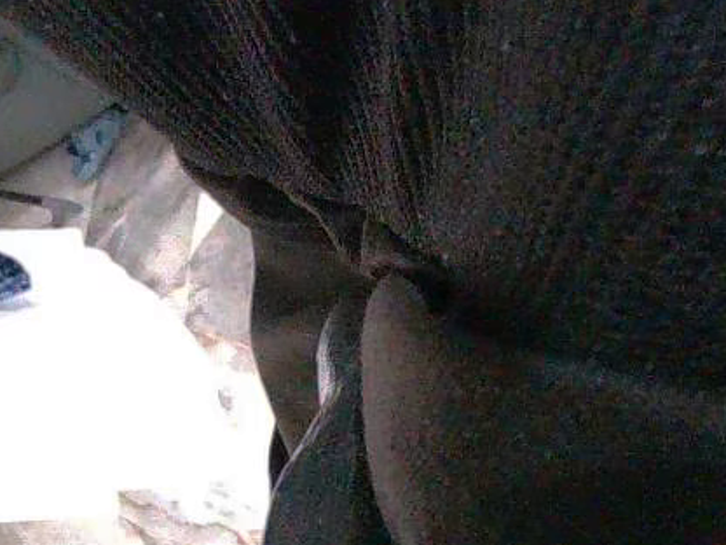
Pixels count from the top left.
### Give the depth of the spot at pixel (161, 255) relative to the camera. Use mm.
1139 mm

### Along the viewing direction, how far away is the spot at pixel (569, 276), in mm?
50 mm

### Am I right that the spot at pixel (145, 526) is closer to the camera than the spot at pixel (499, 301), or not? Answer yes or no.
No

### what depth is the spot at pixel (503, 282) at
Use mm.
53 mm

